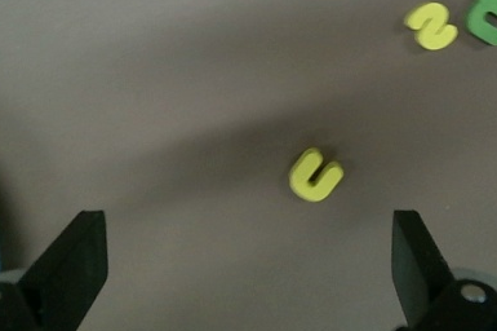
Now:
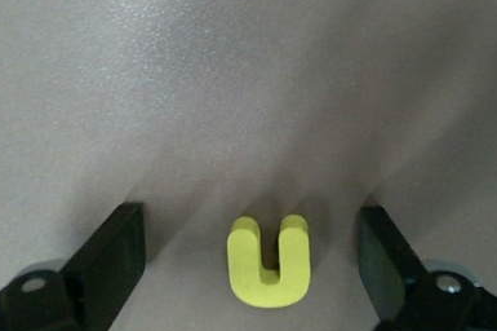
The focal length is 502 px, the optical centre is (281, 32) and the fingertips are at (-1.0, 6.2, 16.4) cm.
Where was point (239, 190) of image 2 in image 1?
[323, 136]
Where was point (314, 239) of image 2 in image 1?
[343, 178]
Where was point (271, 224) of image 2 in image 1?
[325, 159]
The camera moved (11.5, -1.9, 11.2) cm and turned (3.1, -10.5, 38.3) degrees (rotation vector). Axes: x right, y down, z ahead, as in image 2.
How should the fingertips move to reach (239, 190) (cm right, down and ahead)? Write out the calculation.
In image 1: (323, 136)
Lens distortion: small
Without the rotation = (323, 136) rotated by (-3.1, 10.5, -38.3) degrees = (481, 86)
Shift in x = 481 - 239 = 242 px
Pixels from centre = 481 - 281 = 200 px
Depth = (focal length * move right - pixels from centre * move ahead) / shift = (502 * 11.5 - 200 * 11.2) / 242 = (5773 - 2240) / 242 = 3533 / 242 = 14.6 cm
Right of the camera = (x - centre x) * depth / focal length = (239 - 281) * 14.6 / 502 = -1.2 cm
Down from the camera = (y - centre y) * depth / focal length = (190 - 32) * 14.6 / 502 = 4.6 cm
Offset = (right, down, depth) - fingertips = (-1.2, 4.6, 14.6) - (-1.0, 6.2, 16.4) = (-0.2, -1.6, -1.8) cm
Between the fingers? maybe
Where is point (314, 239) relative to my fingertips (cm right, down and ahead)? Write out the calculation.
In image 1: (343, 178)
Lens distortion: small
Without the rotation = (343, 178) rotated by (-3.1, 10.5, -38.3) degrees = (528, 109)
Shift in x = 528 - 314 = 214 px
Pixels from centre = 528 - 281 = 247 px
Depth = (focal length * move right - pixels from centre * move ahead) / shift = (502 * 11.5 - 247 * 11.2) / 214 = (5773 - 2766.4) / 214 = 3006.6 / 214 = 14.0 cm
Right of the camera = (x - centre x) * depth / focal length = (314 - 281) * 14.0 / 502 = 0.9 cm
Down from the camera = (y - centre y) * depth / focal length = (239 - 32) * 14.0 / 502 = 5.8 cm
Offset = (right, down, depth) - fingertips = (0.9, 5.8, 14.0) - (-1.0, 6.2, 16.4) = (1.9, -0.4, -2.4) cm
Between the fingers? yes
